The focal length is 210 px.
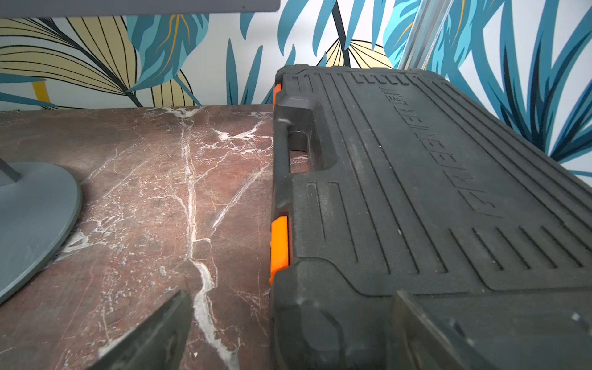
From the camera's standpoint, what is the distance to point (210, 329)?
0.162m

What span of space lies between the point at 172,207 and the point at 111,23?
0.309 metres

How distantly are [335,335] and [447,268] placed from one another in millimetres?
78

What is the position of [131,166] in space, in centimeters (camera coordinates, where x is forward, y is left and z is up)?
(27.6, 21.1, 1.8)

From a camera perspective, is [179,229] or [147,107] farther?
[147,107]

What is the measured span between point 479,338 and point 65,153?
0.459 m

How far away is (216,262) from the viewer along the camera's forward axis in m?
0.197

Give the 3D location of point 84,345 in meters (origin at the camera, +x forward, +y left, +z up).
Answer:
(0.152, 0.152, -0.112)

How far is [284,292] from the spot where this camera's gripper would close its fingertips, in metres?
0.019

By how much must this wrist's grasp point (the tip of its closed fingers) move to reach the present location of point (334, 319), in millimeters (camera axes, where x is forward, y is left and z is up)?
(6, -21, -12)

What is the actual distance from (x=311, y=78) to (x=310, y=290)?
26.9cm

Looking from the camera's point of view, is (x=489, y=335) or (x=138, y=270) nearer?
(x=489, y=335)

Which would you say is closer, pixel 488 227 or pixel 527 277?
pixel 527 277

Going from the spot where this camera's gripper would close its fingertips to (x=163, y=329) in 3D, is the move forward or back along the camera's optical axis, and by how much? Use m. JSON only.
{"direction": "back", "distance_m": 0.021}

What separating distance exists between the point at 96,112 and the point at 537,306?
1.833 ft

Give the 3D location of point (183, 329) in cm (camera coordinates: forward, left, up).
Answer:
(8.8, 4.6, -5.9)

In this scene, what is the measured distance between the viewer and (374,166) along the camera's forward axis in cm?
18.0

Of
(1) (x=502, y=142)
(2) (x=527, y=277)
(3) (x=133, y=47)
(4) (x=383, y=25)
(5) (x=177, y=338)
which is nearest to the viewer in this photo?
(5) (x=177, y=338)

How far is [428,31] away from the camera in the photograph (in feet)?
1.201

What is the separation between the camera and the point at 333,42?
1.262ft

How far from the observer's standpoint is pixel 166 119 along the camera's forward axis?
0.354 m

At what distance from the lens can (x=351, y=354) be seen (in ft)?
0.310

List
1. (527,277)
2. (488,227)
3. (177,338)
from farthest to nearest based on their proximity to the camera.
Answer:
1. (488,227)
2. (527,277)
3. (177,338)

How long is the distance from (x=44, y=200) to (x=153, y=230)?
0.378 feet

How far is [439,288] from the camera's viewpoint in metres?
0.114

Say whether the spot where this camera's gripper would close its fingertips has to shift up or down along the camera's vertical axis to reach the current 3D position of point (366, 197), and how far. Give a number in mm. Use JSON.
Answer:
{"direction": "up", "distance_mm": 40}

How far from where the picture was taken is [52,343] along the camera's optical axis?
0.152 meters
